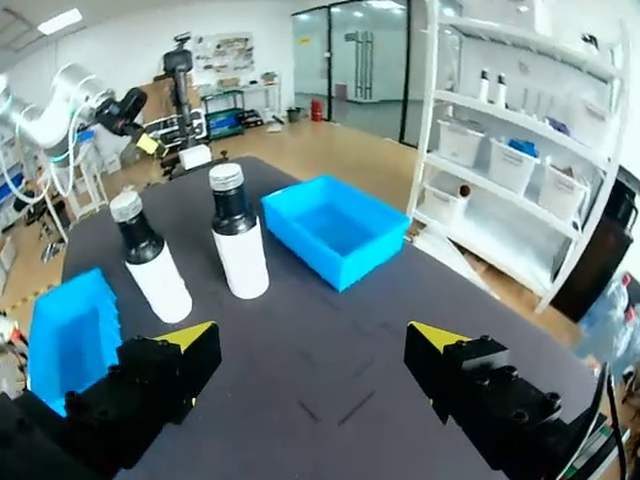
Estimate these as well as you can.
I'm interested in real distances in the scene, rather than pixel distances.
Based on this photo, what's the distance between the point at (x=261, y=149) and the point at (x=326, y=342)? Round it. About 3.2 meters.
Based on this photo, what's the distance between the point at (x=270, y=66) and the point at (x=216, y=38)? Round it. About 1.2 meters.
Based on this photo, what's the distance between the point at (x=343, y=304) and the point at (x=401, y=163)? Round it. About 2.8 meters.
